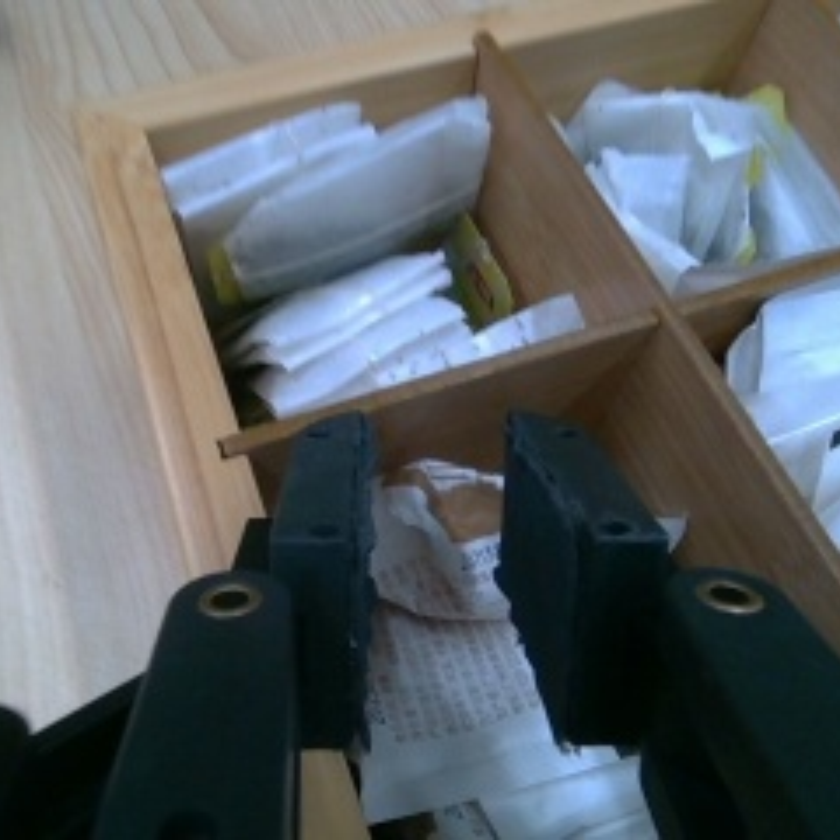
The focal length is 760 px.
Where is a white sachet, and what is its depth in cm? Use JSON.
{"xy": [397, 187], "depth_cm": 14.9}
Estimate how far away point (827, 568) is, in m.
0.100
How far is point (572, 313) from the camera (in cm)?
13.9
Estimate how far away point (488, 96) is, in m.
0.149
